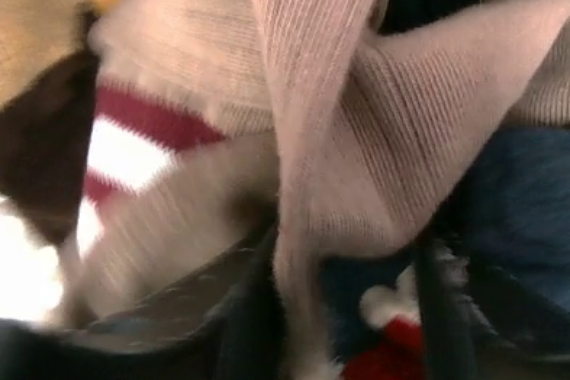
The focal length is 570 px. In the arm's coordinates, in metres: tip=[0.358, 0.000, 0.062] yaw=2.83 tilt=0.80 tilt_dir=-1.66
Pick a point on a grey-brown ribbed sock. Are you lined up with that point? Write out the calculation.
Grey-brown ribbed sock: pixel (337, 118)
Spot straight below the gripper: (351, 213)
Offset right in the image ≈ 0.010 m (as if seen from straight overhead; perspective puts the point's pixel left of the landing spot)
Offset up in the image ≈ 0.028 m
Image right, in the arm's axes = (cos(yaw), sin(yaw)) = (cos(2.83), sin(2.83)) = (-0.952, 0.307)
Image up, in the arm's axes = (-sin(yaw), cos(yaw)) = (-0.307, -0.952)
Move = offset right × image right + offset up × image up = 0.010 × (-0.952, 0.307) + 0.028 × (-0.307, -0.952) = (-0.018, -0.024) m
Goal = tip + move = (0.358, 0.000) + (-0.018, -0.024) = (0.340, -0.024) m
Distance to move = √((-0.018)² + (-0.024)²) = 0.030 m
Lined up (within 0.02 m)? 0.030 ≥ 0.02, so no
